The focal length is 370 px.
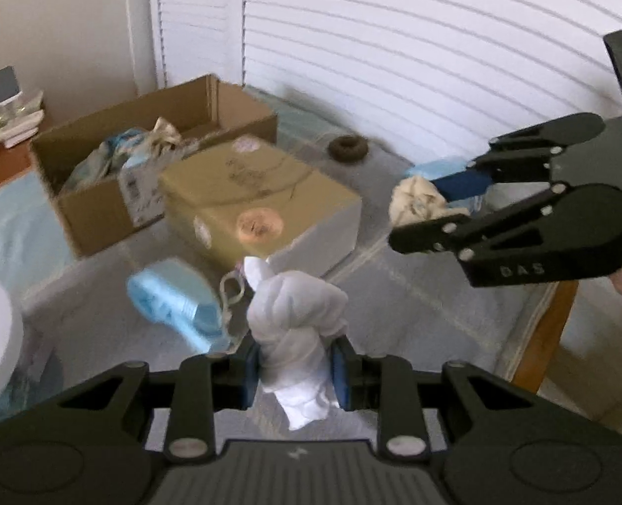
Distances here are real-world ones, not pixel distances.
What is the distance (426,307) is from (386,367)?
0.18 m

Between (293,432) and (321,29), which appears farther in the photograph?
(321,29)

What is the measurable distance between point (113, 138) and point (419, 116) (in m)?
0.33

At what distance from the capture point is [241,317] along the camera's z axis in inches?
9.81

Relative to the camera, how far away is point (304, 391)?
133 millimetres

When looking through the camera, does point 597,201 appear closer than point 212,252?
Yes

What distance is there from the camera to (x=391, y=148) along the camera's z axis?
43.8 centimetres

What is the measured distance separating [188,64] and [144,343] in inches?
28.98

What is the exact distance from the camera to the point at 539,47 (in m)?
0.25

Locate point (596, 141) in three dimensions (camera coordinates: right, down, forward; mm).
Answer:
(156, -59, 150)

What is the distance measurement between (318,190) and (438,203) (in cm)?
8.8

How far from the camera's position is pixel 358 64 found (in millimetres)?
406

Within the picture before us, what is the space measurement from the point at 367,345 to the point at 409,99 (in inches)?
11.14

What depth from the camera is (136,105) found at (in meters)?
0.35

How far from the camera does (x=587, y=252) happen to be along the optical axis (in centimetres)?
11.7

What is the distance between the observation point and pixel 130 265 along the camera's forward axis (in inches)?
10.83

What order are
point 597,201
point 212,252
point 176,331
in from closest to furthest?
1. point 597,201
2. point 176,331
3. point 212,252

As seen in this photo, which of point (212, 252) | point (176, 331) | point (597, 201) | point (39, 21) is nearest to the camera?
point (597, 201)

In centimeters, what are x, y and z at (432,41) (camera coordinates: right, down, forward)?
(12.8, -21.8, 32.5)

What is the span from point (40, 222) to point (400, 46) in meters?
0.42

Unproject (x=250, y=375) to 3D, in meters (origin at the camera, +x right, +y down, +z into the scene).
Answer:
(-0.019, 0.038, 0.110)

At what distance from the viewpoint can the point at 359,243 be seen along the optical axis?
0.31 meters

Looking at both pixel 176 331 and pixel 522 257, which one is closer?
pixel 522 257
